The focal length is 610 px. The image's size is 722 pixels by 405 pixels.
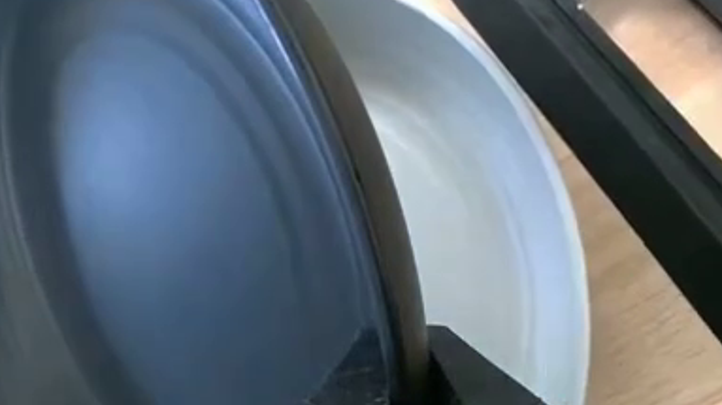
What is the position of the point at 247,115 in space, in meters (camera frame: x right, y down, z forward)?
(-0.023, -0.017, 0.125)

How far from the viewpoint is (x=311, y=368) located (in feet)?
0.41

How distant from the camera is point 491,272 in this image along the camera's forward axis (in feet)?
0.54

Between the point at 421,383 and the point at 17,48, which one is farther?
the point at 17,48

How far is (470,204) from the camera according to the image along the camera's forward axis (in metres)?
0.17

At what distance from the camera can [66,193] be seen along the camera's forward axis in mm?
172

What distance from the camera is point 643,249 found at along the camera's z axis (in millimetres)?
146

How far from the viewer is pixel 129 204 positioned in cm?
15.6

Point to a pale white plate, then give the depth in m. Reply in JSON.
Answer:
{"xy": [487, 270], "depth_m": 0.166}

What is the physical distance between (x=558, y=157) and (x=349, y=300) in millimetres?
76

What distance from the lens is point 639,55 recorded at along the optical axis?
0.30 meters

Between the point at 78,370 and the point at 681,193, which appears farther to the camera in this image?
the point at 78,370

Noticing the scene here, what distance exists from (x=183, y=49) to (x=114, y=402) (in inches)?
4.04

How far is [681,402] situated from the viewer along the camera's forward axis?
0.455ft

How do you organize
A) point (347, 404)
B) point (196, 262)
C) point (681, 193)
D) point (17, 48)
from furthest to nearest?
point (17, 48) > point (196, 262) > point (681, 193) > point (347, 404)

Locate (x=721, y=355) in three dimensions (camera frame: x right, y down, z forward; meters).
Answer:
(0.081, 0.034, 0.136)

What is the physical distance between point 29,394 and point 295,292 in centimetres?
11.1

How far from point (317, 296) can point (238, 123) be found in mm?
40
